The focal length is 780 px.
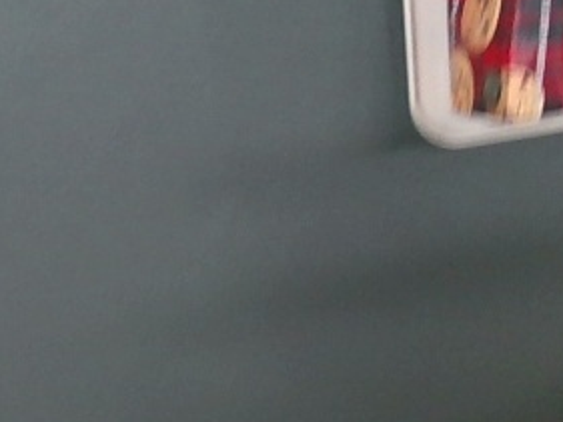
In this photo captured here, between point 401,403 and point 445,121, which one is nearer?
point 445,121

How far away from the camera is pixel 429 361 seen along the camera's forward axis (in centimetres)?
62.5

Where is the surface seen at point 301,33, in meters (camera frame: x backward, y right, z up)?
(-0.552, 0.011, 0.118)

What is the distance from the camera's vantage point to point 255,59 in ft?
1.81

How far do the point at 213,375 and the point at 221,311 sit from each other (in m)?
0.06

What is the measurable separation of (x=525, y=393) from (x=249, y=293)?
0.24 meters

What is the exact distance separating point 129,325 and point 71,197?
109mm

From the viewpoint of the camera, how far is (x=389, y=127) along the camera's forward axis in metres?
0.57

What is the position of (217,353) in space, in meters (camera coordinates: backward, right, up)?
(-0.603, -0.050, -0.111)

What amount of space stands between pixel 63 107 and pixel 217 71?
0.11 metres

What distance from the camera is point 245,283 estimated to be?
0.59 m

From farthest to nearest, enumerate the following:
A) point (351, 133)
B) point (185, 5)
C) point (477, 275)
1. point (477, 275)
2. point (351, 133)
3. point (185, 5)

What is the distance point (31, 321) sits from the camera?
57.8 centimetres

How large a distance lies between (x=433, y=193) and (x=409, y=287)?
72mm

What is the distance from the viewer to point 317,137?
0.57 m

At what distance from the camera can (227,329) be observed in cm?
59.8

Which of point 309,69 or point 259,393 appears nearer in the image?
point 309,69

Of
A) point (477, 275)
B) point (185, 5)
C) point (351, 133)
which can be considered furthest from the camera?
point (477, 275)

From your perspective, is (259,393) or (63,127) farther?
(259,393)

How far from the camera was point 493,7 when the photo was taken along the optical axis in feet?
1.71

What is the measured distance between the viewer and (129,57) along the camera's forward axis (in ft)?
1.77

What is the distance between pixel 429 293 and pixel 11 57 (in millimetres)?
351

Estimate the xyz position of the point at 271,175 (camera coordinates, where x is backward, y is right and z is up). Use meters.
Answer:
(-0.573, -0.009, 0.025)
